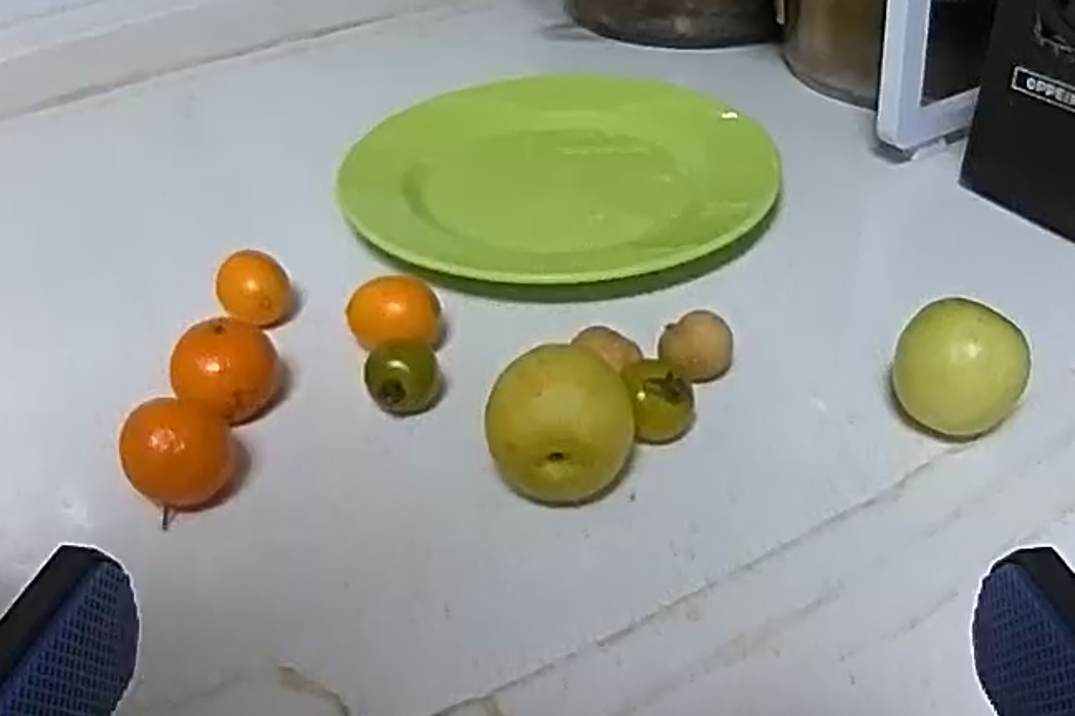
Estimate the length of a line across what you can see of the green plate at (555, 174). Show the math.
Actual span ≈ 21.9 cm
Opposite edges: (338, 180), (779, 180)
Span in pixels = 779 − 338 = 441 px
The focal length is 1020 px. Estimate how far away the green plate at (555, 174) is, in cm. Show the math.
Distance = focal length × actual span / span in pixels = 1020 × 21.9 / 441 = 50.7 cm
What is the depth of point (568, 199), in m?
0.510
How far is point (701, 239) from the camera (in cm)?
44.6
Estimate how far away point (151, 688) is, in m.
0.270
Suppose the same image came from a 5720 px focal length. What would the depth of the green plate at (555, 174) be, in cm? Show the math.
Distance = focal length × actual span / span in pixels = 5720 × 21.9 / 441 = 284.1 cm
